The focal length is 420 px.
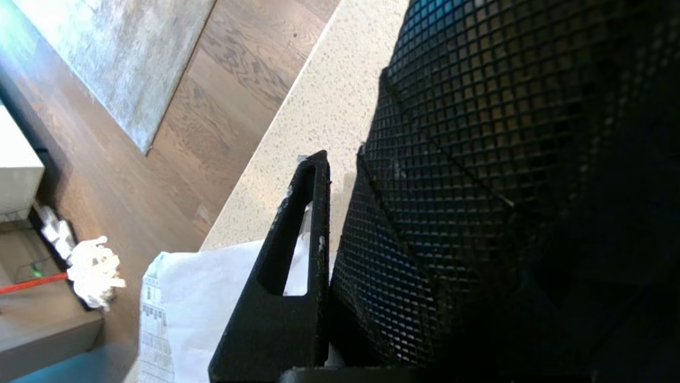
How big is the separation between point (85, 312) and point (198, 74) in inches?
56.06

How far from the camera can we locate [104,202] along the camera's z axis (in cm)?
217.5

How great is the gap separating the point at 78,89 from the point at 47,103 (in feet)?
1.147

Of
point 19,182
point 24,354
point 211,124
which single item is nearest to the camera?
point 211,124

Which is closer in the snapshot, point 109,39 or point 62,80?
point 109,39

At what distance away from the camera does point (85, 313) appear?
2.177 m

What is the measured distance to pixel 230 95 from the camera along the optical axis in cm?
166.5

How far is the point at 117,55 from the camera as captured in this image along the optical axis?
2.018 metres

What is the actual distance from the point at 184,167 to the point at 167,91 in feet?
1.157

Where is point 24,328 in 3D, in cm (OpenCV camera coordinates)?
(-151.1, 65.6, 197.8)

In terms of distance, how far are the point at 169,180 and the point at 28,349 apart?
3.505 feet

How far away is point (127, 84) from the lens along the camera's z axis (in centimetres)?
200.3

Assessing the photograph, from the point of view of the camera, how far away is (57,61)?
7.605ft

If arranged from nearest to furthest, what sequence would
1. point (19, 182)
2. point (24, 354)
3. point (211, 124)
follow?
1. point (211, 124)
2. point (24, 354)
3. point (19, 182)

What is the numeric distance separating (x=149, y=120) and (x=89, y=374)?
60.74 inches

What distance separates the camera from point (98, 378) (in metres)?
2.328

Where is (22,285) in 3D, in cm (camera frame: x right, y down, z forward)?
(-158.5, 46.9, 205.9)

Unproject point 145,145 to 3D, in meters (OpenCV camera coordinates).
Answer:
(-0.924, -0.219, 1.967)

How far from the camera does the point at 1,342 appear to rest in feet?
6.171

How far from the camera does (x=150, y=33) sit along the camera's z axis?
1879 mm

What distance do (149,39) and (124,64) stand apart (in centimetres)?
21.6

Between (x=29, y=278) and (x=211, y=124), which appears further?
(x=29, y=278)

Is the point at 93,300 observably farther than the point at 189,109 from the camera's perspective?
Yes
